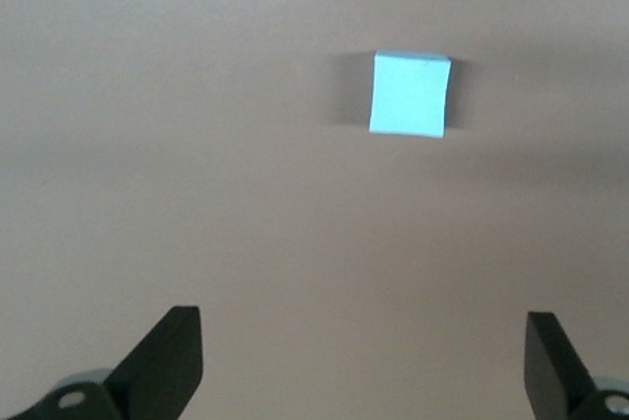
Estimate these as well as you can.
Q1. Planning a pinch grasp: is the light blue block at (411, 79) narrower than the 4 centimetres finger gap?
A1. no

